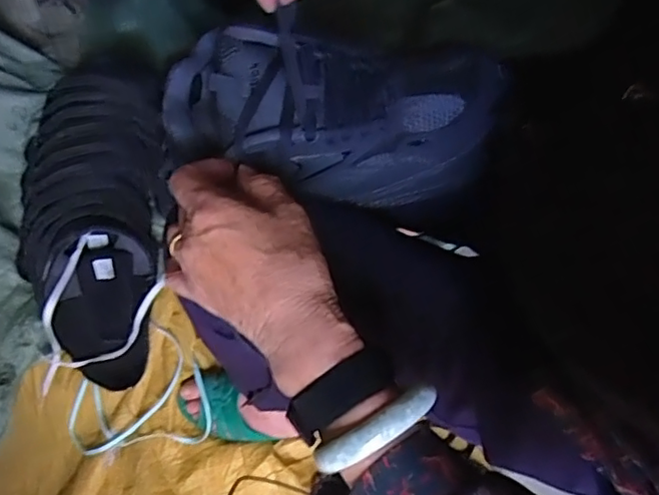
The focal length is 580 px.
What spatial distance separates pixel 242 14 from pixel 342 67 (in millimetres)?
685

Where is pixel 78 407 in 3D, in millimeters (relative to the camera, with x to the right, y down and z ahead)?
(-362, 231, 841)

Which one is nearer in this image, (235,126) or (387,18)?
(235,126)

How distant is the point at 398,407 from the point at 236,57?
0.253m

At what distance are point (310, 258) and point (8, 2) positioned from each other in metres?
0.974

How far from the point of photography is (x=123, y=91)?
0.817 m

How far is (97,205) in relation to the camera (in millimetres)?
776

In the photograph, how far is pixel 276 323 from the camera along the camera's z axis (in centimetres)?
31.0

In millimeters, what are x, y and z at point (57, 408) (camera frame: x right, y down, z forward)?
(-399, 236, 854)

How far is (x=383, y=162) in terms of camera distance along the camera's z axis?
42.1cm

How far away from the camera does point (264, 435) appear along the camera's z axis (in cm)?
81.6

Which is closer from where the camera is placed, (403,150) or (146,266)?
(403,150)

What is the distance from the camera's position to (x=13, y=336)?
0.830 m

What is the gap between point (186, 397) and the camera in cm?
84.8

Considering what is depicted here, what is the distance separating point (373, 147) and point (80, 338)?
1.947 feet

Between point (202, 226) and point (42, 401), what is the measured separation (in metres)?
0.679

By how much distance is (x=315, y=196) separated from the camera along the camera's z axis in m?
0.443

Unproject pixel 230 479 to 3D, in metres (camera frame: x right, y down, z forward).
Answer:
(-0.138, 0.324, 0.814)

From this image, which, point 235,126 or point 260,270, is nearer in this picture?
point 260,270

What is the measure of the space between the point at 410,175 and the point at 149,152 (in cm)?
49.1

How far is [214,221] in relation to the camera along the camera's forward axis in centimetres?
32.1

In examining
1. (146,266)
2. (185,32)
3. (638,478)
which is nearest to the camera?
(638,478)

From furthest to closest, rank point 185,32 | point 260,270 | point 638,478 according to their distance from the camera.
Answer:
point 185,32 → point 638,478 → point 260,270
